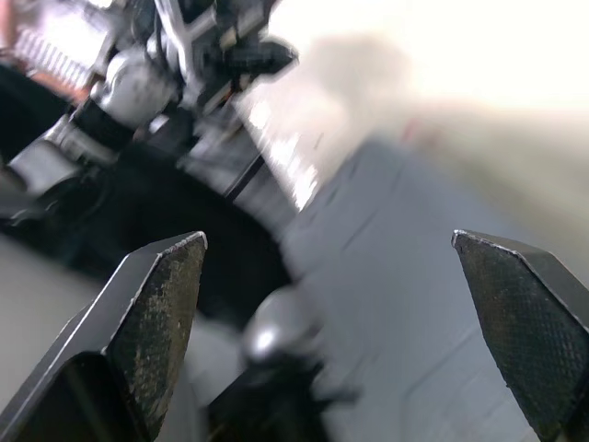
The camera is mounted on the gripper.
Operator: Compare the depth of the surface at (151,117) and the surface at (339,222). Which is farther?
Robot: The surface at (151,117)
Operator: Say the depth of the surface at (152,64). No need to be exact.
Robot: 13 inches
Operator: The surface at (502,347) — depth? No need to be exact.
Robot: 3 inches
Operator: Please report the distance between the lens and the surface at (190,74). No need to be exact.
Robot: 12 inches
